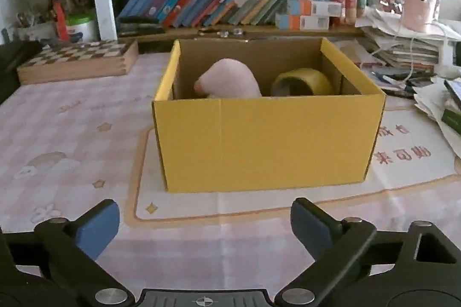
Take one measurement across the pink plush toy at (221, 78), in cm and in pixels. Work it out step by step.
Real span ≈ 7.9 cm
Opposite edges: (199, 78), (254, 78)
Apparent span = 254 − 199 = 55 px
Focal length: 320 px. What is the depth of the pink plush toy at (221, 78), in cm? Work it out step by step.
Distance from the camera = focal length × real span ÷ apparent span = 320 × 7.9 ÷ 55 = 46.0 cm
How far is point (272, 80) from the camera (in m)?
0.503
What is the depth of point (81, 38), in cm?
84.9
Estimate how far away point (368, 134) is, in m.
0.316
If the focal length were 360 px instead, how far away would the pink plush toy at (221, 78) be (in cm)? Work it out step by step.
Distance from the camera = focal length × real span ÷ apparent span = 360 × 7.9 ÷ 55 = 51.7 cm
